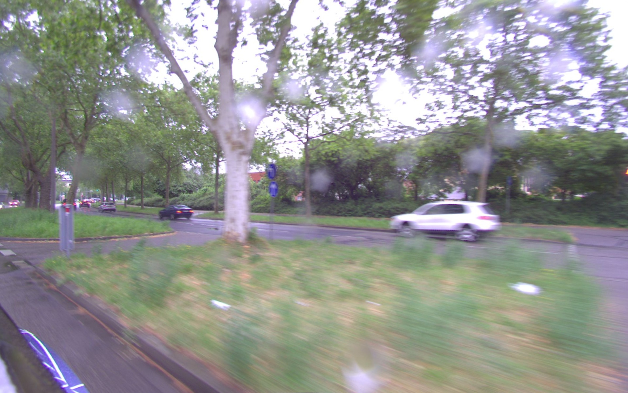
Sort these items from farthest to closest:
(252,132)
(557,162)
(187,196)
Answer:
(187,196) → (557,162) → (252,132)

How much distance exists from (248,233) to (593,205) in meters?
20.2

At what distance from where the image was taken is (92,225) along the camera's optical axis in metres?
14.8

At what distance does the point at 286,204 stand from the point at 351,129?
18.8m

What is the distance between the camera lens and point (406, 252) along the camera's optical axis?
8.96 m

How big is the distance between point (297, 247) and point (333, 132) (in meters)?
14.8

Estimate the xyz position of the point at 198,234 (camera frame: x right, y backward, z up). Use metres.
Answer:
(-5.85, -17.32, -2.01)

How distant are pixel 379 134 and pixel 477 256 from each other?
46.0ft

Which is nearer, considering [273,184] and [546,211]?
[273,184]

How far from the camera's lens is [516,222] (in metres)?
12.7

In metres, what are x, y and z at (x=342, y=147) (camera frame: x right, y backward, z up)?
(2.83, -27.52, 3.95)

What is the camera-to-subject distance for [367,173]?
3226 cm

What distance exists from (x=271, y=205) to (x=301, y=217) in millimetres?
14304

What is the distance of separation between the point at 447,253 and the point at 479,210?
6161 mm

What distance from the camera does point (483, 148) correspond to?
62.3 ft

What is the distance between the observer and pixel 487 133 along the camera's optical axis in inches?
658

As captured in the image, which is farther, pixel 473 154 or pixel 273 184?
pixel 473 154

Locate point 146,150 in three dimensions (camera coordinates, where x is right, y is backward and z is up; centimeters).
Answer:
(-1986, -3982, 528)

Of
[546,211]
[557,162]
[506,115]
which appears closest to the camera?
[506,115]

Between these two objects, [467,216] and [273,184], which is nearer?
[273,184]

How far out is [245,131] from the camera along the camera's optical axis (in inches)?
363

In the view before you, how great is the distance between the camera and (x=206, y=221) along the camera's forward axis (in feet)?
93.3

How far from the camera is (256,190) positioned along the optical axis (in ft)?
169
